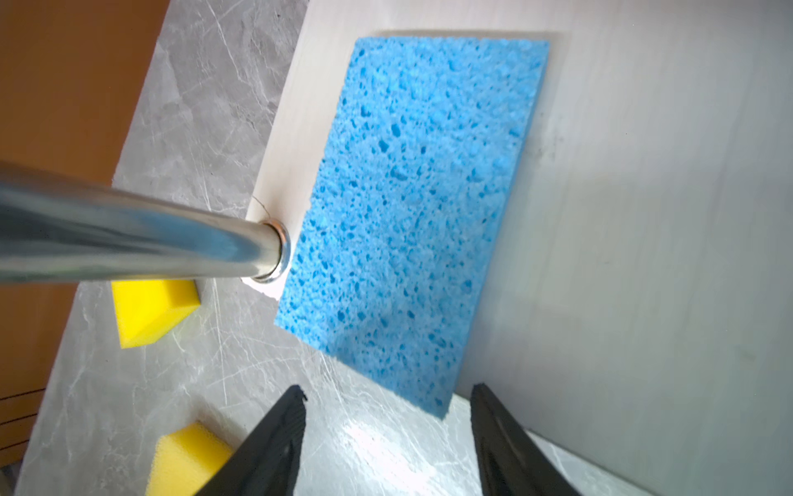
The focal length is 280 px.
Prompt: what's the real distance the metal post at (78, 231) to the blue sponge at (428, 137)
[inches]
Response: Around 4.1 in.

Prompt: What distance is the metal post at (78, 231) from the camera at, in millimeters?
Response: 73 mm, roughly.

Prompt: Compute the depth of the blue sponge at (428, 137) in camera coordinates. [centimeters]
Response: Estimated at 10.1 cm.

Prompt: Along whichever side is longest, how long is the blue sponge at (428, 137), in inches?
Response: I'd put the blue sponge at (428, 137) at 4.7 in.

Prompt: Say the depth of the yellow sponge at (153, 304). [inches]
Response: The depth is 9.2 in.

